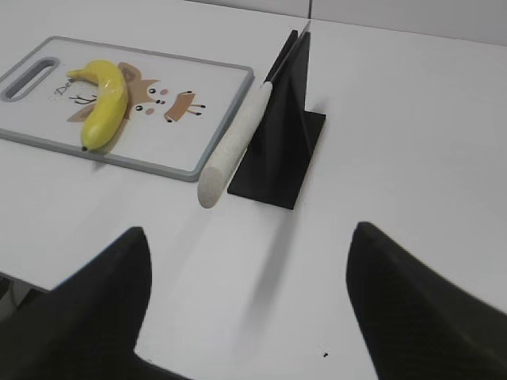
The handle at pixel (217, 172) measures 1.9 cm across.
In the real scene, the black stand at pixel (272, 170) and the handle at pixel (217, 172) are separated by 14.6 cm, point to point.
